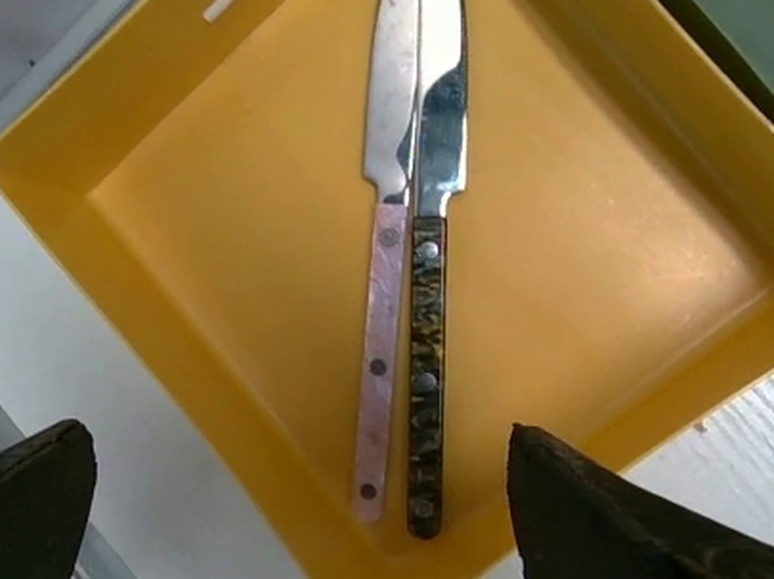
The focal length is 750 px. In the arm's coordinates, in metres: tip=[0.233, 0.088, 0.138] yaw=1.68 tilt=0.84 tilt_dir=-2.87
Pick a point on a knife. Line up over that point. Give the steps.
Knife: at (442, 102)
Where the gripper would land: (373, 382)
Error right in the image: about 0.024 m
Error up in the image: about 0.099 m
Image right, in the arm's axes = (cos(yaw), sin(yaw)) = (cos(1.68), sin(1.68)) = (-0.109, 0.994)
Image up, in the arm's axes = (-sin(yaw), cos(yaw)) = (-0.994, -0.109)
Move = error right * image right + error up * image up = 0.024 * (-0.109, 0.994) + 0.099 * (-0.994, -0.109) = (-0.101, 0.013) m
Target = tip + move = (0.233, 0.088) + (-0.101, 0.013) = (0.132, 0.101) m
Distance to move = sqrt((-0.101)^2 + 0.013^2) = 0.102 m
Lined up to begin with (within 0.02 m)? 0.102 >= 0.02, so no
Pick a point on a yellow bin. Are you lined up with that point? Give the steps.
Yellow bin: at (650, 249)
Where the gripper would land: (373, 382)
Error right in the image: about 0.095 m
Error up in the image: about 0.047 m
Image right, in the arm's axes = (cos(yaw), sin(yaw)) = (cos(1.68), sin(1.68)) = (-0.109, 0.994)
Image up, in the arm's axes = (-sin(yaw), cos(yaw)) = (-0.994, -0.109)
Move = error right * image right + error up * image up = 0.095 * (-0.109, 0.994) + 0.047 * (-0.994, -0.109) = (-0.057, 0.089) m
Target = tip + move = (0.233, 0.088) + (-0.057, 0.089) = (0.176, 0.177) m
Distance to move = sqrt((-0.057)^2 + 0.089^2) = 0.106 m
Lined up (within 0.02 m)? 0.106 >= 0.02, so no
